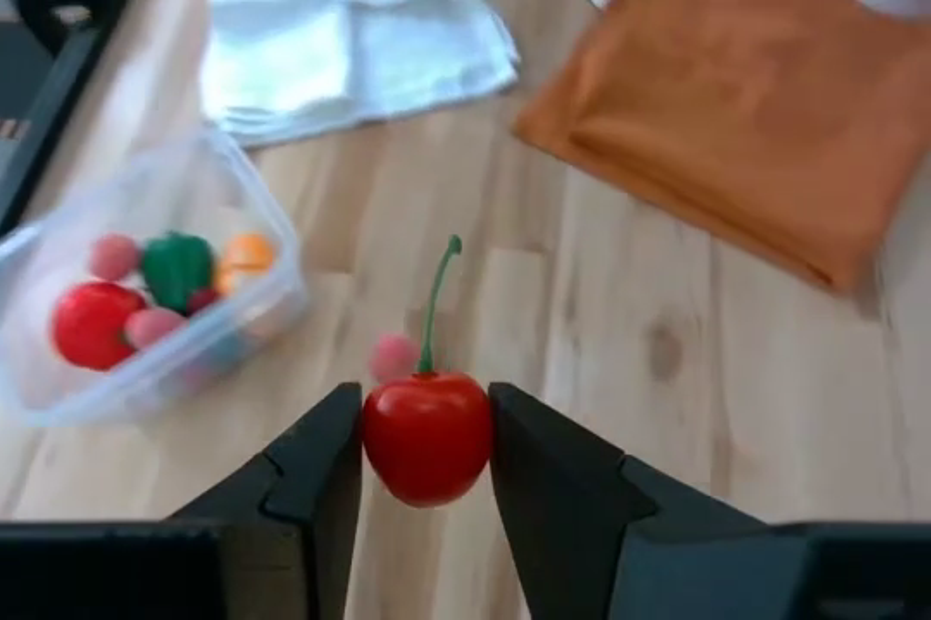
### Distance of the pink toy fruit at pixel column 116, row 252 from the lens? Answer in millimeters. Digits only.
337

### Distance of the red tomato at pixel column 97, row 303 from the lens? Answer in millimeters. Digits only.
334

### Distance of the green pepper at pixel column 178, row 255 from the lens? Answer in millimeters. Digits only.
349

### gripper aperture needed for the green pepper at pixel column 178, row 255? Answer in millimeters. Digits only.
43

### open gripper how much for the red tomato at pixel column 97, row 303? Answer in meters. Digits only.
0.043

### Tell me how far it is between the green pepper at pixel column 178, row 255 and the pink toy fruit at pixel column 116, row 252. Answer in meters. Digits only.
0.036

